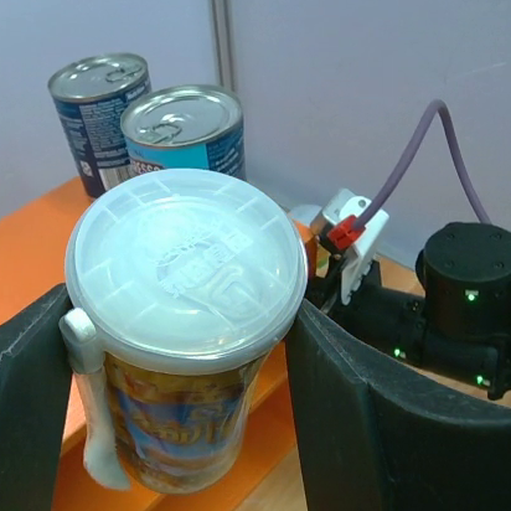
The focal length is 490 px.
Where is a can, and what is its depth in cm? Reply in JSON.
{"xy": [186, 124], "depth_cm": 32.5}
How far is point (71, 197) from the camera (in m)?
0.473
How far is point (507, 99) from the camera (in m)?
0.601
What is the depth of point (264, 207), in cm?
14.0
